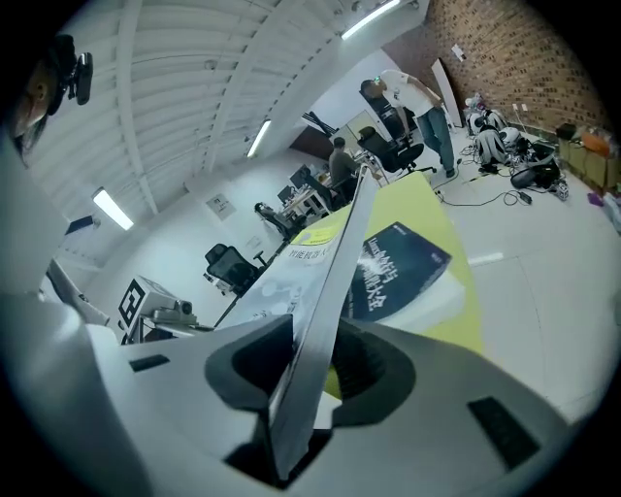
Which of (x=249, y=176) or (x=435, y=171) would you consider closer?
(x=435, y=171)

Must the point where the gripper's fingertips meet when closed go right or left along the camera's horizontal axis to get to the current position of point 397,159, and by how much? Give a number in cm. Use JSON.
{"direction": "right", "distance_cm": 121.2}

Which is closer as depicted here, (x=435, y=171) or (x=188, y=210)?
(x=435, y=171)

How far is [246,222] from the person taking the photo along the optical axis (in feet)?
11.633

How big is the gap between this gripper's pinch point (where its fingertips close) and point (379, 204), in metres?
0.438

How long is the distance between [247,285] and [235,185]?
9.565ft

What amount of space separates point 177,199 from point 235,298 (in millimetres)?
2741

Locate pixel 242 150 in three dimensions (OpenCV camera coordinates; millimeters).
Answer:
(-2044, -2887, 3701)

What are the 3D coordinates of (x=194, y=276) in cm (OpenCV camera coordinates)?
(-247.7, 61.0, 264.1)

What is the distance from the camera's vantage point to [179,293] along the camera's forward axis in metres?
2.375

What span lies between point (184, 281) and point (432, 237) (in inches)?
146.67

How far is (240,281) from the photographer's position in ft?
6.477

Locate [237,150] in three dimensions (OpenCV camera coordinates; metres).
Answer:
(-2.082, -2.746, 3.487)

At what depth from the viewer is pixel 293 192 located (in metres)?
3.663

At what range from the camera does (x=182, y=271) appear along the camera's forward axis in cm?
251.6

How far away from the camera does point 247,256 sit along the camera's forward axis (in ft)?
11.198

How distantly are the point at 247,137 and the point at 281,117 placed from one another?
56.47 inches

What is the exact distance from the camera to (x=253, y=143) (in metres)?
3.028

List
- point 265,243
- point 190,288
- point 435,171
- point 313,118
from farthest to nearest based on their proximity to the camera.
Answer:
point 313,118
point 265,243
point 190,288
point 435,171

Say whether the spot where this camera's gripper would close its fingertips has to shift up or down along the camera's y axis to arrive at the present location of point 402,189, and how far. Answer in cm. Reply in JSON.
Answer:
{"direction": "up", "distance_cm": 23.5}

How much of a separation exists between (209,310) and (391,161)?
4.311 m

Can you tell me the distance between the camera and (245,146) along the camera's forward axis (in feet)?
11.865

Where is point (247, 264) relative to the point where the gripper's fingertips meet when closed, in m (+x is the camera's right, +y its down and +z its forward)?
(-0.934, 0.201, 1.996)

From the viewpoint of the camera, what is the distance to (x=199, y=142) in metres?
2.078

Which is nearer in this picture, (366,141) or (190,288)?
(366,141)

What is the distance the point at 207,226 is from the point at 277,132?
132.64 inches

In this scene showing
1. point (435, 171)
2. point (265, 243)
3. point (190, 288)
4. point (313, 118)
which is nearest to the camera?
point (435, 171)
